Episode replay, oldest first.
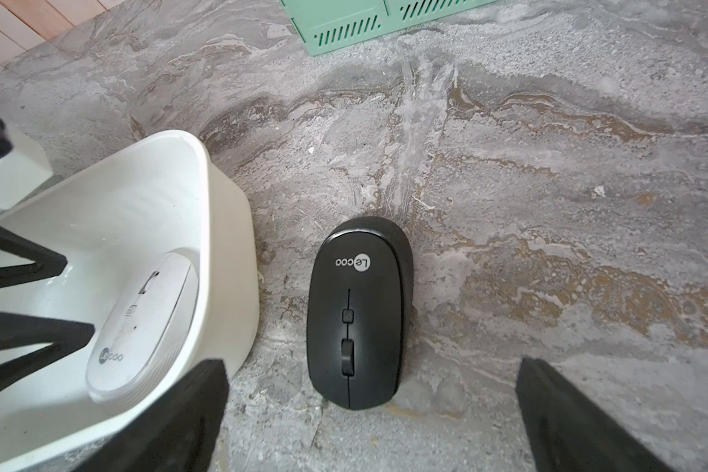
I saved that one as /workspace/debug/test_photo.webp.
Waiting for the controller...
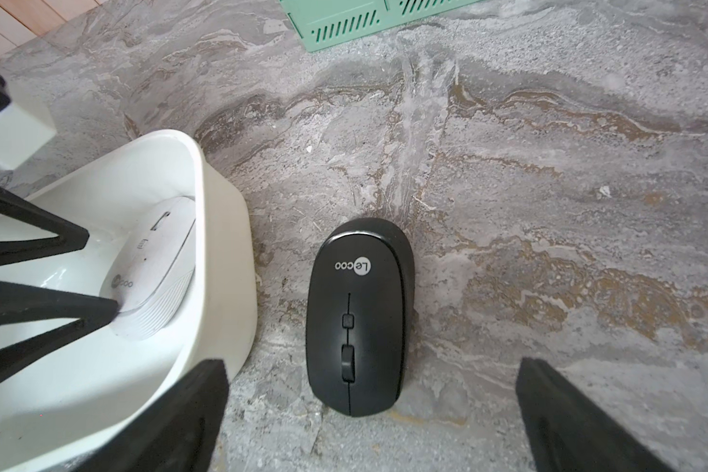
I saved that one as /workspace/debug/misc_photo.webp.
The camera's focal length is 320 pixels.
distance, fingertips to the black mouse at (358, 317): 7.5 cm
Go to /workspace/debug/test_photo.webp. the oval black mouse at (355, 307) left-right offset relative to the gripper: 1.1 cm to the left
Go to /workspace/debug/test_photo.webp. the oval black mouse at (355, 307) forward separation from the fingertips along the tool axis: 6.7 cm
